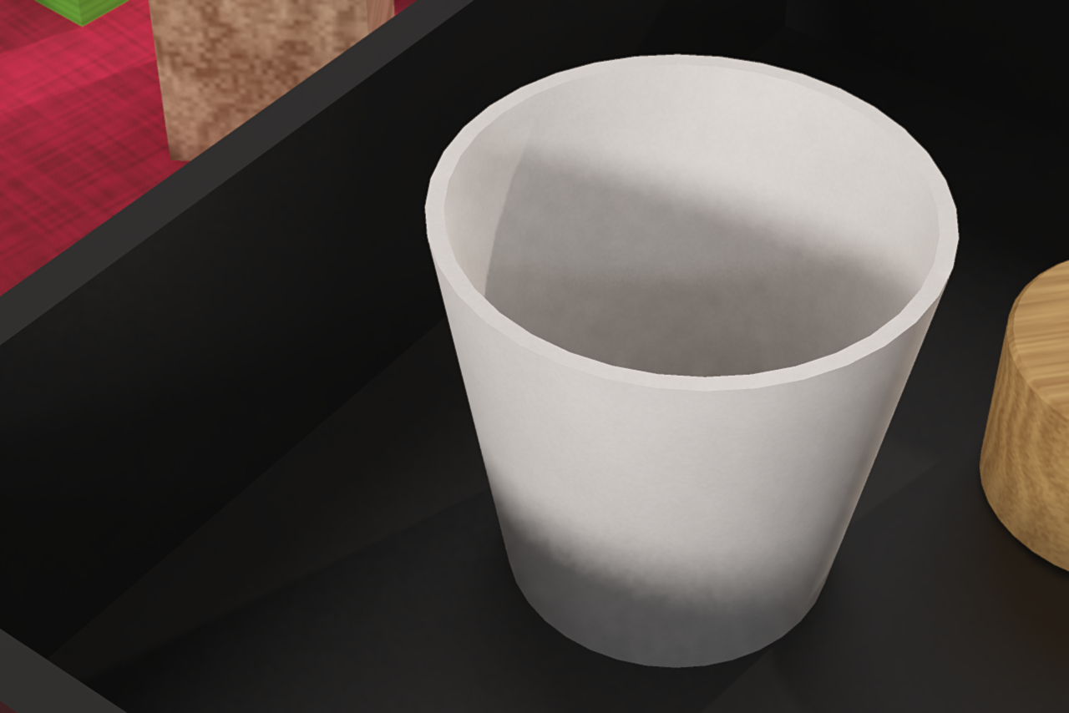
How far into the scene is the cup at pixel 688,279, counting from the camera?
(1) 0.04 meters
(2) 0.19 meters
(3) 0.09 meters
(4) 0.40 meters
4

Measure how far the spot at 889,208 and the cup at pixel 688,279 are from each other.
(1) 0.07 meters
(2) 0.05 meters
(3) 0.02 meters
(4) 0.03 meters
2

Depth reading at the spot at 458,423?
(1) 0.43 meters
(2) 0.81 meters
1

Now find how far the spot at 458,423 is from the spot at 951,337.
(1) 0.21 meters
(2) 0.44 meters
(3) 0.05 meters
(4) 0.10 meters
4

From where the camera sits, does the spot at 951,337 lie nearer than the spot at 889,208?
(1) No
(2) Yes
1

